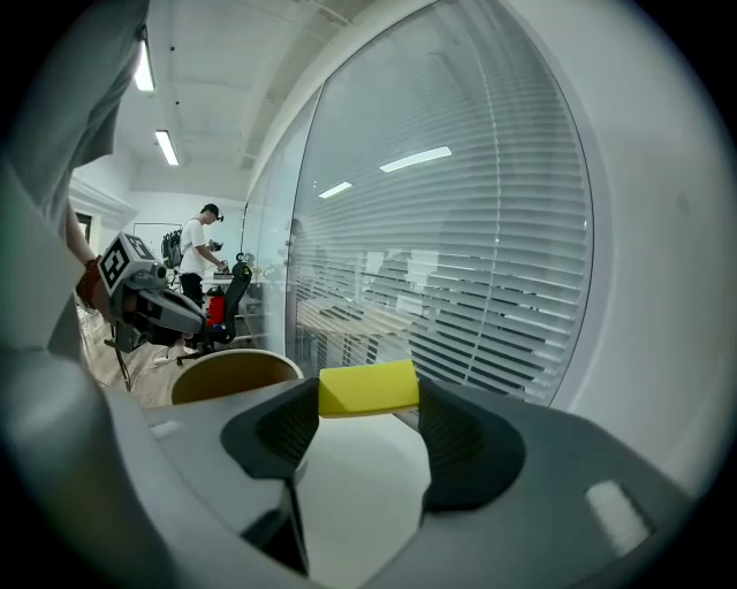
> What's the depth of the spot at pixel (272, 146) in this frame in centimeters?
~157.3 centimeters.
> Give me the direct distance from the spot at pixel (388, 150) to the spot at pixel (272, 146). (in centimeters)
~215.2 centimeters.
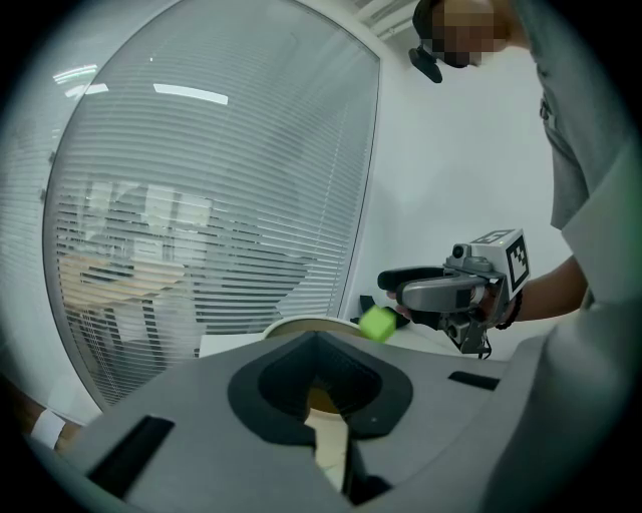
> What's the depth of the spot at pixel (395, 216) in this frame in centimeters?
~66.2 centimeters.
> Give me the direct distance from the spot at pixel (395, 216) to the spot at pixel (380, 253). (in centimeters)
~19.2 centimeters.
